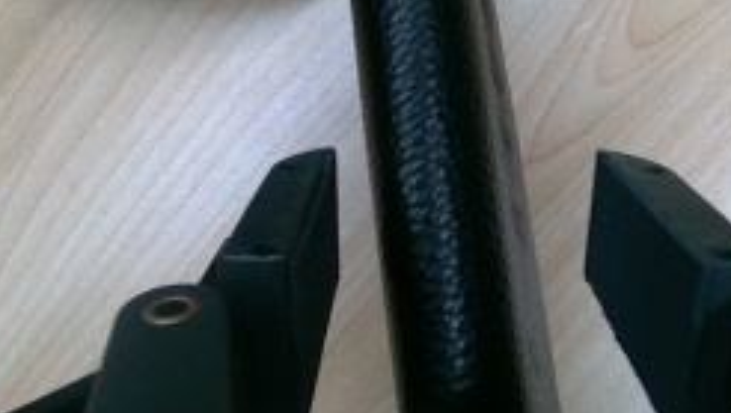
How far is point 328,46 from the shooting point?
202mm

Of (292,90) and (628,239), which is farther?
(292,90)

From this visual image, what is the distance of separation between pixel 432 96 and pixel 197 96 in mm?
140

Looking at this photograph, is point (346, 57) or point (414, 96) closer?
point (414, 96)

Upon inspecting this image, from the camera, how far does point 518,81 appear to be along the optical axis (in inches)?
7.45

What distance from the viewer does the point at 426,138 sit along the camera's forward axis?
3.41 inches

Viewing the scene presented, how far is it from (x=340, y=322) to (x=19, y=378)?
0.108 m

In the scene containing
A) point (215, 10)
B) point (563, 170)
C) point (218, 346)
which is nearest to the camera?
point (218, 346)

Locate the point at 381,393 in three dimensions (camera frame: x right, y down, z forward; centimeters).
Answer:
(0.5, 5.5, 19.3)

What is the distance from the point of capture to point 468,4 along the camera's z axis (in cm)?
9.0

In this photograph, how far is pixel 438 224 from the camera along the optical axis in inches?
3.34

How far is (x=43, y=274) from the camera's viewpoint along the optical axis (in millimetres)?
218

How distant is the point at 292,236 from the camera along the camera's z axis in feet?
0.258

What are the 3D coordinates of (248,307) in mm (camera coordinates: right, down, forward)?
(-13, 11, 75)

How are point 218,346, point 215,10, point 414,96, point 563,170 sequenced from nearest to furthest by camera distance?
1. point 218,346
2. point 414,96
3. point 563,170
4. point 215,10

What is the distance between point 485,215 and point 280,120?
0.129 metres

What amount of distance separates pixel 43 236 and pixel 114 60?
62 mm

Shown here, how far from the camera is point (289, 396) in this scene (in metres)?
0.080

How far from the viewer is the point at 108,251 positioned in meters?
0.214

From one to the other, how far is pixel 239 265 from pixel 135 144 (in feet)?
0.507

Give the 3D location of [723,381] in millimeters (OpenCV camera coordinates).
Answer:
(42, 21, 74)

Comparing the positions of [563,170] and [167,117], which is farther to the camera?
[167,117]

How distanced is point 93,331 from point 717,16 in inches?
8.42
